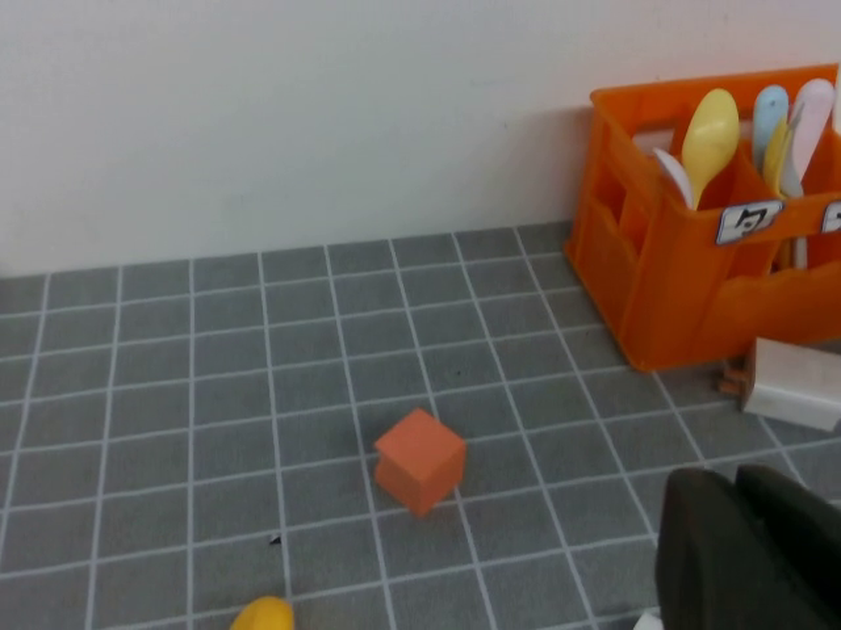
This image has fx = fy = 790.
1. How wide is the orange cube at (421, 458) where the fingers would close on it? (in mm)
Probably around 54 mm.
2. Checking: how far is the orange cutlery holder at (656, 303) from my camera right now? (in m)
Maybe 0.488 m.
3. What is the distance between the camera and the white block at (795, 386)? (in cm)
Its depth is about 48.9 cm.
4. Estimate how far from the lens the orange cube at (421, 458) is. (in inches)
Estimated at 17.0 in.
